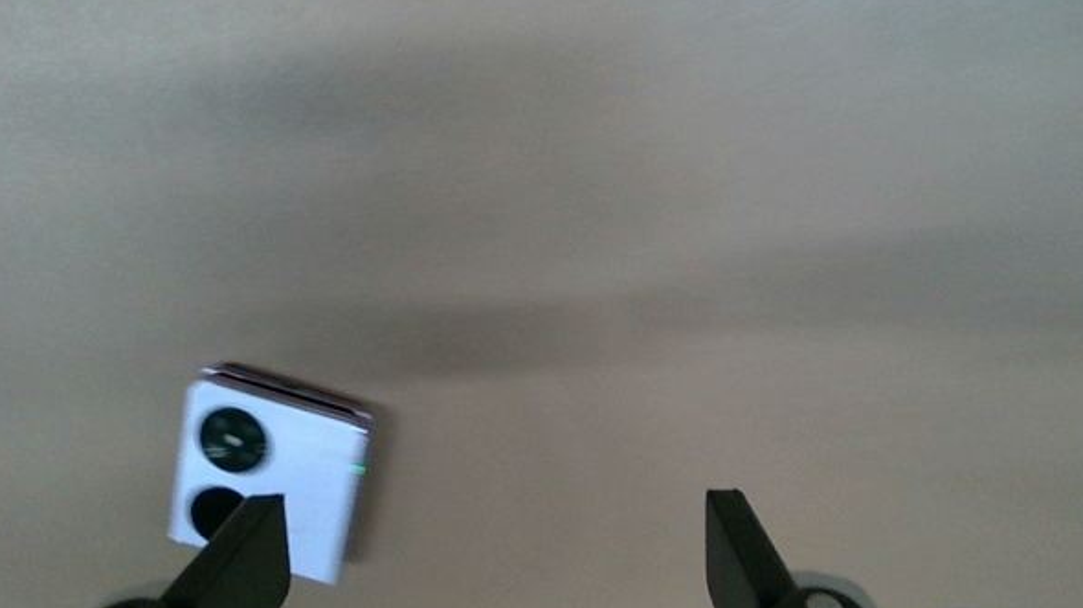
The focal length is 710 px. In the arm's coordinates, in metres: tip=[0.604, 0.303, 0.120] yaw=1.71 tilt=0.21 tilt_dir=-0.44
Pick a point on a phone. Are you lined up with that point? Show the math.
Phone: pixel (259, 430)
Where the gripper would land: (549, 306)
Error right in the picture ≈ -0.119 m
Error up in the picture ≈ -0.052 m
Picture right, in the arm's axes = (cos(yaw), sin(yaw)) = (cos(1.71), sin(1.71)) = (-0.139, 0.990)
Picture up, in the arm's axes = (-sin(yaw), cos(yaw)) = (-0.990, -0.139)
Move = error right · picture right + error up · picture up = -0.119 · (-0.139, 0.990) + (-0.052) · (-0.990, -0.139) = (0.068, -0.111) m
Goal = tip + move = (0.604, 0.303) + (0.068, -0.111) = (0.672, 0.192) m
Distance to move = √(0.068² + (-0.111)²) = 0.130 m
Lined up (within 0.02 m)? 0.130 ≥ 0.02, so no
